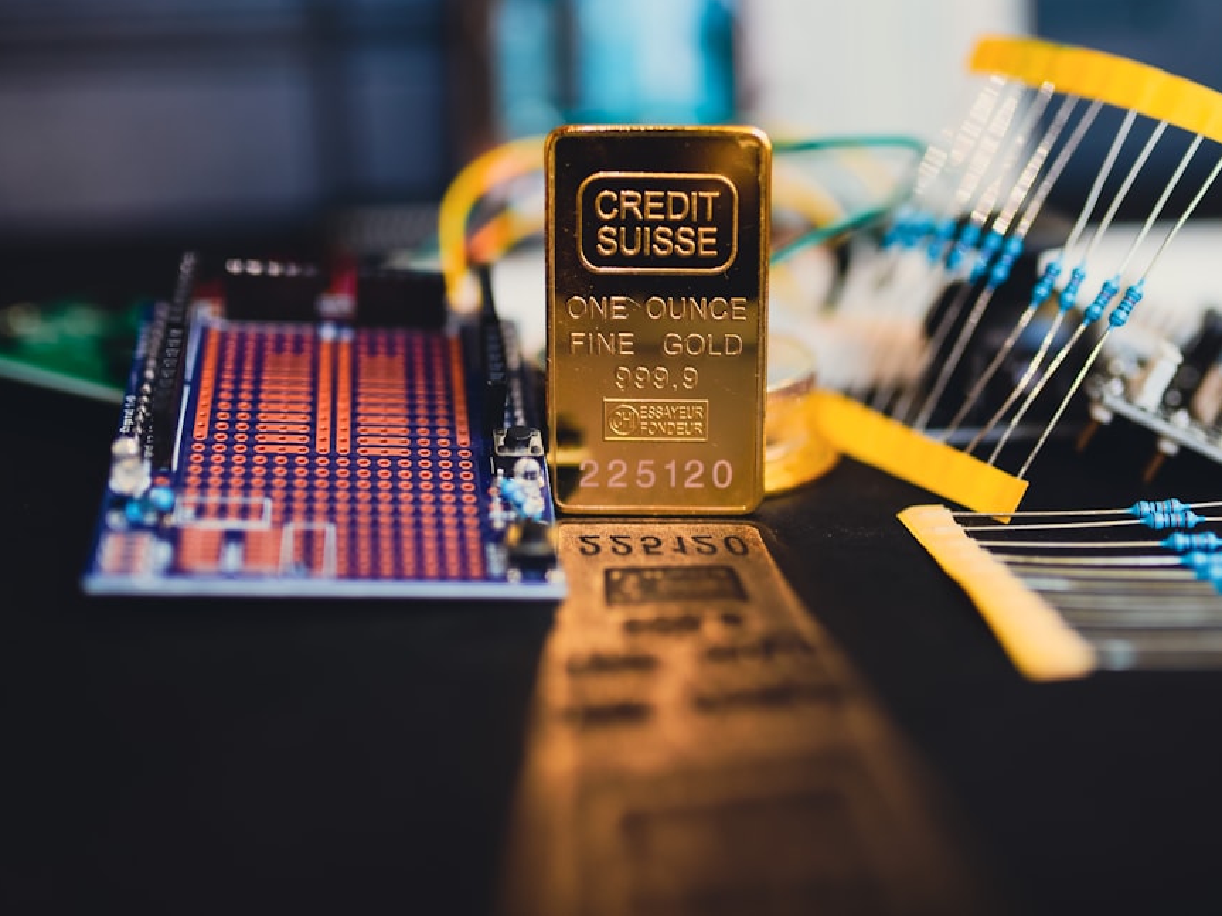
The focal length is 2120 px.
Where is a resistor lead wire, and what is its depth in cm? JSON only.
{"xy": [991, 245], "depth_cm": 26.0}
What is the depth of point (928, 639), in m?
0.222
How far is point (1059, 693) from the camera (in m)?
0.212
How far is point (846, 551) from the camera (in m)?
0.241
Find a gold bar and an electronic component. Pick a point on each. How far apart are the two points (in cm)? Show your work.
Gold bar: pixel (656, 316), depth ≈ 24.1 cm
Electronic component: pixel (322, 450), depth ≈ 24.3 cm
Gap across the image ≈ 4.1 cm
Depth gap = 24.3 - 24.1 = 0.2 cm
Distance = sqrt(gap across the image^2 + depth gap^2) = sqrt(4.1^2 + 0.2^2) = 4.1 cm
